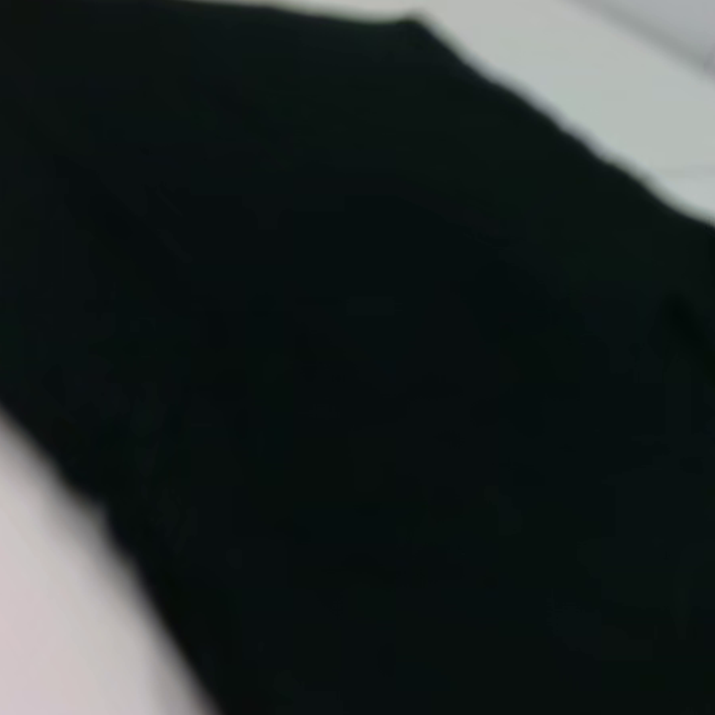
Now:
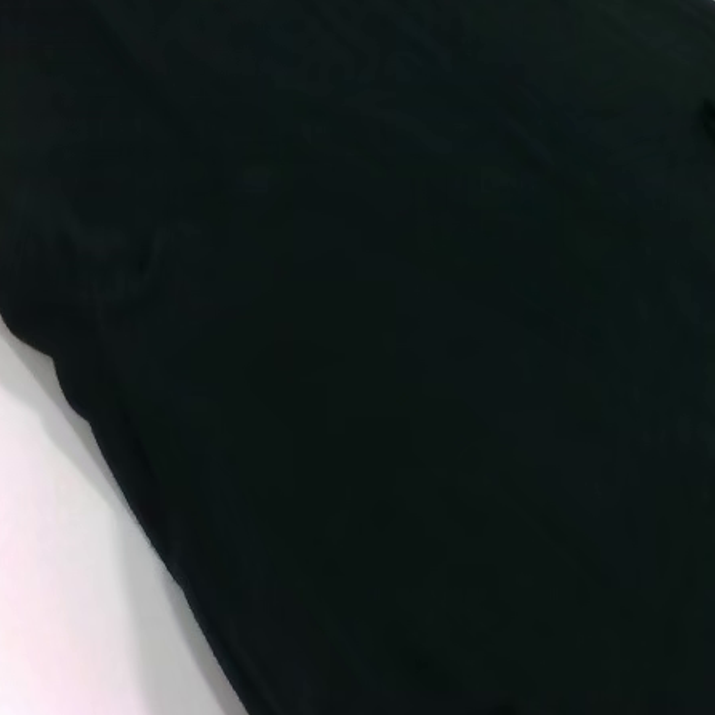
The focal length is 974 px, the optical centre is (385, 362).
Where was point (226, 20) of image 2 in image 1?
[245, 226]
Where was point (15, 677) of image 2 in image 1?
out of view
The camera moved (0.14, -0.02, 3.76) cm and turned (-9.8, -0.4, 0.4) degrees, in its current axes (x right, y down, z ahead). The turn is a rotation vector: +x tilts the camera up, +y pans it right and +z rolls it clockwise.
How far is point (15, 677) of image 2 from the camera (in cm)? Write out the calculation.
Match in image 1: out of view, so can't triangulate
Estimated depth ~ 20.0 cm
